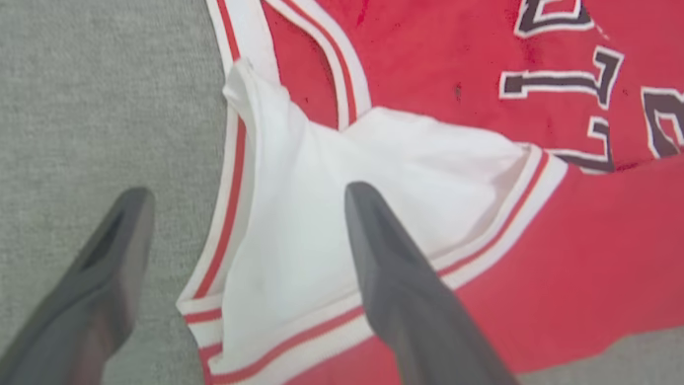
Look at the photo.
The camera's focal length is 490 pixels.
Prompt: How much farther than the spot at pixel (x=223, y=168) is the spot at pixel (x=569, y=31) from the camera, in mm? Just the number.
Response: 41

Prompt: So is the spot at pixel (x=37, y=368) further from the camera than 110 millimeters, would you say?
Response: no

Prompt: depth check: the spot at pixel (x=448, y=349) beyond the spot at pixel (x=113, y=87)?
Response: no

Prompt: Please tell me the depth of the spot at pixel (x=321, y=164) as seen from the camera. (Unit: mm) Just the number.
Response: 183

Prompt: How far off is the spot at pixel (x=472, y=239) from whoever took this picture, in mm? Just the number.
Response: 195

